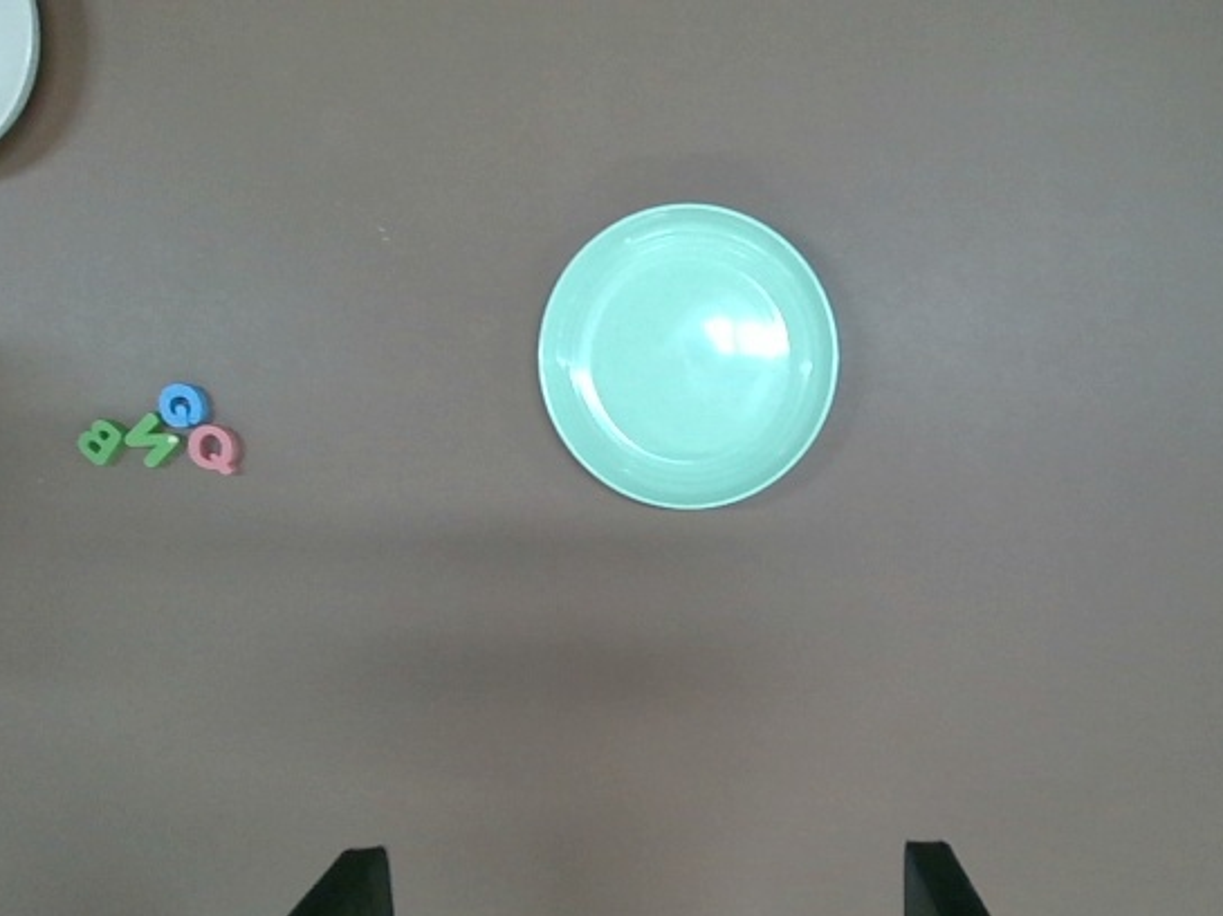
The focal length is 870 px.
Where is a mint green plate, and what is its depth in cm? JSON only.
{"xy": [687, 326], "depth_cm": 59.4}
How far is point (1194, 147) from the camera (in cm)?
55.8
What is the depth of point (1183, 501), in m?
0.593
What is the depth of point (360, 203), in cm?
59.4
